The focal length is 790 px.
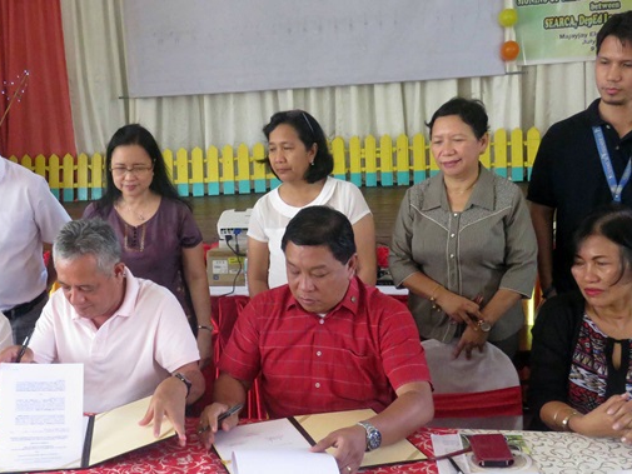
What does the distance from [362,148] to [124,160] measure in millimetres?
4530

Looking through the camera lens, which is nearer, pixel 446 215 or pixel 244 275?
pixel 446 215

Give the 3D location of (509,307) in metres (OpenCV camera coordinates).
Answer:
(0.59, 0.21, 2.47)

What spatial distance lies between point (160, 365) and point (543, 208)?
1.39 m

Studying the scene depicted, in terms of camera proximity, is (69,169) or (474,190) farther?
(69,169)

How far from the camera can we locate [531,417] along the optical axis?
2.10m

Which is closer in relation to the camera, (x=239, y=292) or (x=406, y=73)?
(x=239, y=292)

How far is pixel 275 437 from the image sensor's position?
5.68ft

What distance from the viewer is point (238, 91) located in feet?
23.1

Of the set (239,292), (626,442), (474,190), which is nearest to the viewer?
(626,442)

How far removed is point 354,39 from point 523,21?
137cm

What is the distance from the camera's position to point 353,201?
2675 mm

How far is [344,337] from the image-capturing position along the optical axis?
6.61ft

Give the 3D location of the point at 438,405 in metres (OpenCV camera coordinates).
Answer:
(0.36, 0.50, 2.36)

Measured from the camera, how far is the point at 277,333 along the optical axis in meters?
2.04

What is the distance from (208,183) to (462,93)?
7.69 ft

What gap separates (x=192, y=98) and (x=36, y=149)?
61.9 inches

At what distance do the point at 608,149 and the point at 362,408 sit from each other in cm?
117

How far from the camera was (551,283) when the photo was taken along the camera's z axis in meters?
2.70

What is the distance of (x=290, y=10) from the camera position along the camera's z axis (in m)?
6.83

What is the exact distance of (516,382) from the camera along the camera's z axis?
7.64 ft

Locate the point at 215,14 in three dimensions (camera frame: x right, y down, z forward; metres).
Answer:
(-0.88, -1.96, 6.97)

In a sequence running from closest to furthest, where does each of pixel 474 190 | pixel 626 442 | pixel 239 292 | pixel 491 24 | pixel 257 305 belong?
1. pixel 626 442
2. pixel 257 305
3. pixel 474 190
4. pixel 239 292
5. pixel 491 24
